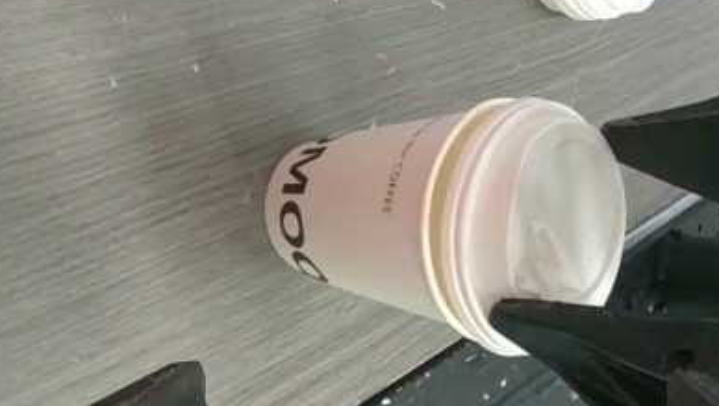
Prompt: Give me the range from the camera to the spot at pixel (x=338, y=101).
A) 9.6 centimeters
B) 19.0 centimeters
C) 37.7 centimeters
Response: C)

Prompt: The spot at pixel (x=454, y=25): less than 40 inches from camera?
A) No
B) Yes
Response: B)

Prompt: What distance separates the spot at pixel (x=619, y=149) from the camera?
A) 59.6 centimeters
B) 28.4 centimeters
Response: B)

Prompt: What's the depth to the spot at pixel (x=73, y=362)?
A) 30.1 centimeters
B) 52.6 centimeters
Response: A)

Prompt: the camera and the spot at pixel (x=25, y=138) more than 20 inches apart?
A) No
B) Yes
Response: A)

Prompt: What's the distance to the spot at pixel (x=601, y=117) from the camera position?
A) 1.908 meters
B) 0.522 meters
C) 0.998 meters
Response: B)

